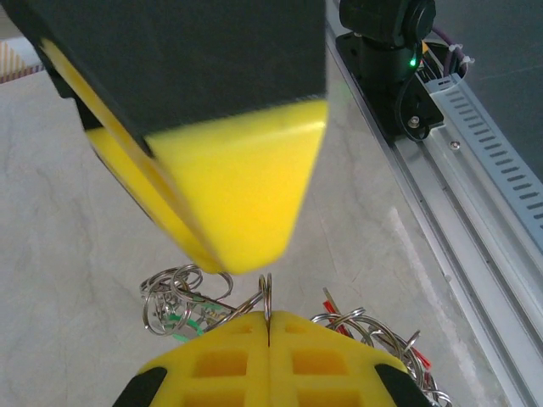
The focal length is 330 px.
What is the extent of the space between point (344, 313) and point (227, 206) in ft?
0.923

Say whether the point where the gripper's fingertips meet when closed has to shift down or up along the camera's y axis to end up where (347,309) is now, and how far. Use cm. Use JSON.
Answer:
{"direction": "down", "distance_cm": 6.4}

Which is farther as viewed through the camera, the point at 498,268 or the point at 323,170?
the point at 323,170

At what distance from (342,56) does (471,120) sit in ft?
0.625

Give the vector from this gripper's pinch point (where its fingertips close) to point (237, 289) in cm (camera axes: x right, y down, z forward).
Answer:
(-3.0, 5.2, 24.8)

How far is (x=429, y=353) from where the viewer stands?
28.3cm

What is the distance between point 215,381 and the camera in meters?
0.059

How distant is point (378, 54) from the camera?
0.377 meters

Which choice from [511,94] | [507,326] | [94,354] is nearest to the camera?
[507,326]

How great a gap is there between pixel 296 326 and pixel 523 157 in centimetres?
38.7

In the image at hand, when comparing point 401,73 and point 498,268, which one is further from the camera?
point 401,73

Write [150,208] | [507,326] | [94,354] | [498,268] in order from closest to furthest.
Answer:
[150,208] < [507,326] < [498,268] < [94,354]

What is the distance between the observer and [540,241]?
30.8 centimetres

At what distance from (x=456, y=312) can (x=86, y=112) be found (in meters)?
0.321

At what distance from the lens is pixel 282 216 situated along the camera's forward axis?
0.227 ft

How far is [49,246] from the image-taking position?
413mm

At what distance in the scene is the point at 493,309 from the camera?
0.290 metres

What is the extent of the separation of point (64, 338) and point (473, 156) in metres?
0.483

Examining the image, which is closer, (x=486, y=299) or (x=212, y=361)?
(x=212, y=361)

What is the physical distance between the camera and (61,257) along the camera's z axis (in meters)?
0.402

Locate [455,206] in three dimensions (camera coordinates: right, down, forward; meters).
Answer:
(0.194, 0.002, 0.340)

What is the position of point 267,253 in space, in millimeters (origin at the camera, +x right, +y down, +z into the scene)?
(0, 11, 74)

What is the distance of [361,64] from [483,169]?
188mm

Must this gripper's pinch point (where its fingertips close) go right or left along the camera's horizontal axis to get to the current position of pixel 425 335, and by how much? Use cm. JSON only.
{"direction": "right", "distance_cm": 13.9}

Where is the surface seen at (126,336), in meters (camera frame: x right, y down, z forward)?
(-0.144, 0.135, 0.340)

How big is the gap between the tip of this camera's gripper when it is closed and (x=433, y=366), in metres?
0.253

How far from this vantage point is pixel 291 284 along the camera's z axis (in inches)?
13.13
